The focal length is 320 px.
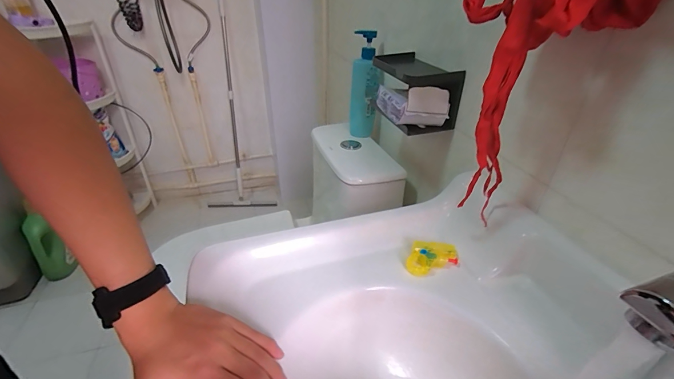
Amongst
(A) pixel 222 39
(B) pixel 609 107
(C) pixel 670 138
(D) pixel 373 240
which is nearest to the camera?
(C) pixel 670 138

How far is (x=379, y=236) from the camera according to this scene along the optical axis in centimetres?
52.2

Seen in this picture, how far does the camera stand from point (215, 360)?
30.2cm

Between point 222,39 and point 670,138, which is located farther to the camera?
point 222,39

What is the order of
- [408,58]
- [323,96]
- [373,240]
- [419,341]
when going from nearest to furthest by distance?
[419,341], [373,240], [408,58], [323,96]

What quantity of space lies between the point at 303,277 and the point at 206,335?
169 mm

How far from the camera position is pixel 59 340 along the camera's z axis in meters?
1.260

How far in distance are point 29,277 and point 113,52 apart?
1101 millimetres

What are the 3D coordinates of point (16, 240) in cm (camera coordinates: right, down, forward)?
(-137.2, 21.9, 137.3)

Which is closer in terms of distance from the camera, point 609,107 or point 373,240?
point 609,107

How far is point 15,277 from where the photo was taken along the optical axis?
136.8cm

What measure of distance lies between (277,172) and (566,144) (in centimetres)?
175.6

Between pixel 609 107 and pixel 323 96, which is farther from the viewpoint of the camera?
pixel 323 96

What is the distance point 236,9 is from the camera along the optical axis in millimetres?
1622

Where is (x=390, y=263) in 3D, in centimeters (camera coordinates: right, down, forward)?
(8.1, 11.3, 48.5)

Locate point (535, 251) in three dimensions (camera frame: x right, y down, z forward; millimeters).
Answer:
(272, 85, 441)

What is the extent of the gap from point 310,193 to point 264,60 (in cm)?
80.3

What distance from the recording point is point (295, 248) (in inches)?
19.37

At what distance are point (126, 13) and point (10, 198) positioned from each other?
93.5 centimetres

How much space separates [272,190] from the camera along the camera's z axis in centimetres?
209.7

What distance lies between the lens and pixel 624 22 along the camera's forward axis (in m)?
0.312

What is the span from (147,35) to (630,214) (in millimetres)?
1918

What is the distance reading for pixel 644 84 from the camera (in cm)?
31.9
